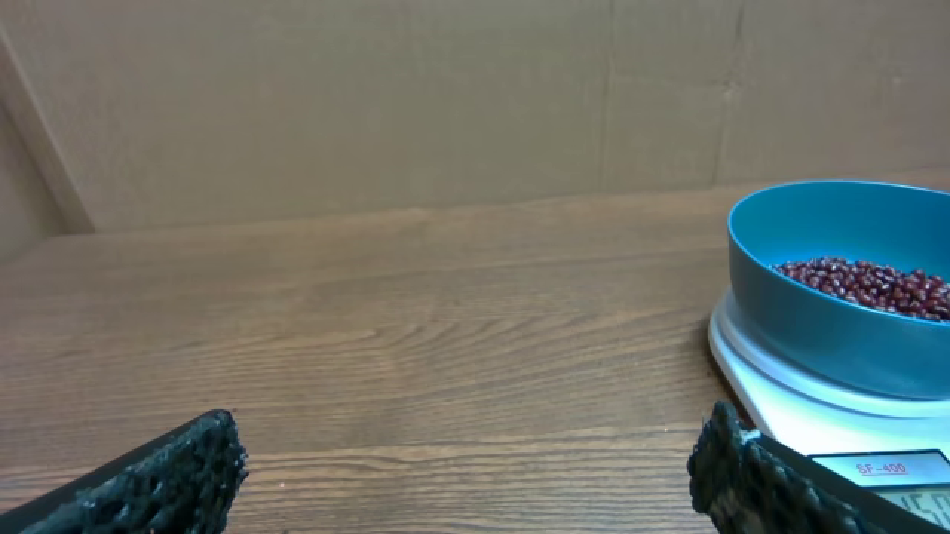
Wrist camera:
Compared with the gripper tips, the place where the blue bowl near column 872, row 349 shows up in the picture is higher.
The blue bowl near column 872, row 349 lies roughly 23.3 cm from the fingertips.
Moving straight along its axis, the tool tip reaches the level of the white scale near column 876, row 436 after 11.9 cm.
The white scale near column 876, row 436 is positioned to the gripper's right.
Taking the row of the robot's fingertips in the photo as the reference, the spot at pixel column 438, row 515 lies below it.
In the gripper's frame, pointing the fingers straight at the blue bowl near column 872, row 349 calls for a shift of 19.0 cm right and 6.4 cm down.
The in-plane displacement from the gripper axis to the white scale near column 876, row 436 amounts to 21.3 cm right and 12.0 cm down.
